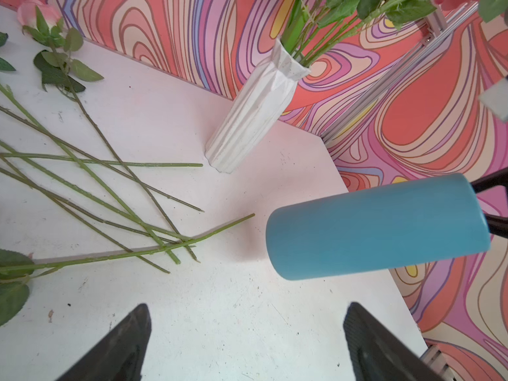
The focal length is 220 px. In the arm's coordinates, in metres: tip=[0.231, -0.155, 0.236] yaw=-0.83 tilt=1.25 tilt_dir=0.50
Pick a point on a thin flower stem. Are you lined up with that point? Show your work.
Thin flower stem: pixel (1, 269)
Spot straight below the gripper: (126, 361)
Gap right in the picture: about -0.133 m
Gap up in the picture: about 0.058 m
Picture right, in the arm's axes = (cos(yaw), sin(yaw)) = (cos(-0.83), sin(-0.83)) = (0.675, -0.738)
Picture up, in the arm's axes = (-sin(yaw), cos(yaw)) = (0.738, 0.675)
Move = gap right * picture right + gap up * picture up = -0.133 * (0.675, -0.738) + 0.058 * (0.738, 0.675) = (-0.047, 0.137) m
New position = tip + move = (0.231, -0.155) + (-0.047, 0.137) = (0.184, -0.018) m
Length of the move = sqrt((-0.047)^2 + 0.137^2) = 0.145 m
Lined up (within 0.02 m)? 0.145 >= 0.02, so no
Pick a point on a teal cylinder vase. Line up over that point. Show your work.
Teal cylinder vase: pixel (414, 222)
Spot straight below the gripper: (126, 361)
Gap right in the picture: about 0.172 m
Gap up in the picture: about 0.090 m
Picture right, in the arm's axes = (cos(yaw), sin(yaw)) = (cos(-0.83), sin(-0.83)) = (0.675, -0.738)
Picture up, in the arm's axes = (-sin(yaw), cos(yaw)) = (0.738, 0.675)
Move = gap right * picture right + gap up * picture up = 0.172 * (0.675, -0.738) + 0.090 * (0.738, 0.675) = (0.183, -0.066) m
New position = tip + move = (0.231, -0.155) + (0.183, -0.066) = (0.414, -0.221) m
Length of the move = sqrt(0.183^2 + (-0.066)^2) = 0.195 m
Lined up to begin with (within 0.02 m)? 0.195 >= 0.02, so no
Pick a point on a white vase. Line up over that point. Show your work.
White vase: pixel (262, 101)
Spot straight below the gripper: (126, 361)
Gap right in the picture: about 0.063 m
Gap up in the picture: about 0.306 m
Picture right, in the arm's axes = (cos(yaw), sin(yaw)) = (cos(-0.83), sin(-0.83)) = (0.675, -0.738)
Picture up, in the arm's axes = (-sin(yaw), cos(yaw)) = (0.738, 0.675)
Move = gap right * picture right + gap up * picture up = 0.063 * (0.675, -0.738) + 0.306 * (0.738, 0.675) = (0.268, 0.160) m
New position = tip + move = (0.231, -0.155) + (0.268, 0.160) = (0.499, 0.005) m
Length of the move = sqrt(0.268^2 + 0.160^2) = 0.312 m
Lined up to begin with (within 0.02 m)? 0.312 >= 0.02, so no
